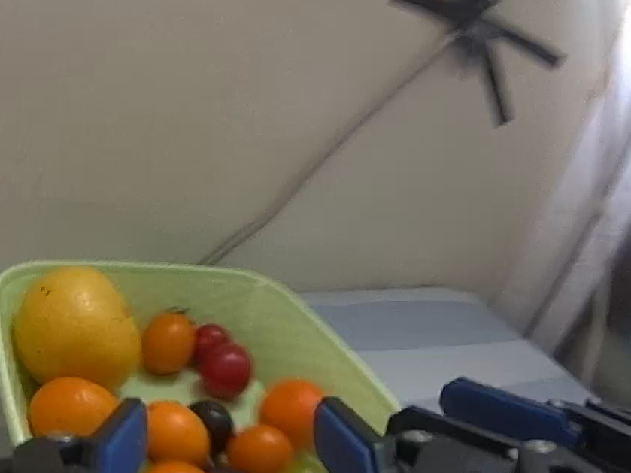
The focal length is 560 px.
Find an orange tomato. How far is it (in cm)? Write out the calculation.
Position in the image: (291, 400)
Endpoints: (285, 434), (296, 379)
Size in the image = sqrt((296 - 285)^2 + (434 - 379)^2) = 56 px
Physical size: about 2.7 cm
Depth = focal length * physical size / size in the image = 560 * 2.7 / 56 = 27.0 cm
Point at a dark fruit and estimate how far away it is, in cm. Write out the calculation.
Position in the image: (224, 369)
Endpoints: (215, 347), (238, 394)
Size in the image = sqrt((238 - 215)^2 + (394 - 347)^2) = 52 px
Physical size: about 2.9 cm
Depth = focal length * physical size / size in the image = 560 * 2.9 / 52 = 31.2 cm
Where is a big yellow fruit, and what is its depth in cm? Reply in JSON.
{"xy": [74, 325], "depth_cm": 24.2}
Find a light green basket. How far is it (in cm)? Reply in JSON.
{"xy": [286, 342], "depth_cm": 32.4}
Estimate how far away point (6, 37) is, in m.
0.27
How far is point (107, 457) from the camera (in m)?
0.11
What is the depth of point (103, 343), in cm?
24.8
